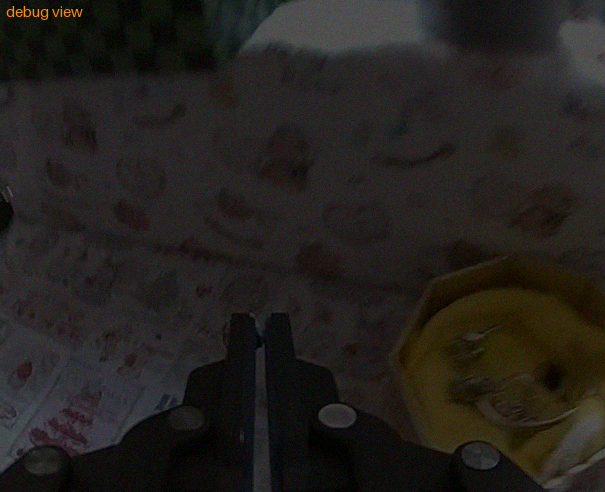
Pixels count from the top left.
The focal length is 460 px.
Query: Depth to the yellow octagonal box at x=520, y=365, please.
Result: 204 millimeters.
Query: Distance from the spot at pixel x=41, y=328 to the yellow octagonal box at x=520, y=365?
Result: 276 millimeters.
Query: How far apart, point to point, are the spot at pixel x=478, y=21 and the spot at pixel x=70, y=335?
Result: 278 millimeters.
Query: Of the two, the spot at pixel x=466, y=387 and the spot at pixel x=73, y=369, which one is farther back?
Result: The spot at pixel x=73, y=369.
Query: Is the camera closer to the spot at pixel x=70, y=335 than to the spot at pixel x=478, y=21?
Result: No.
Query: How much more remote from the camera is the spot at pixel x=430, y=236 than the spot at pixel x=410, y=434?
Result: 52 millimeters.
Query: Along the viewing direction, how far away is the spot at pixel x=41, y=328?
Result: 256 millimeters.
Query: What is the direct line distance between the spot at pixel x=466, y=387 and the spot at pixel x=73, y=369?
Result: 210 millimeters.
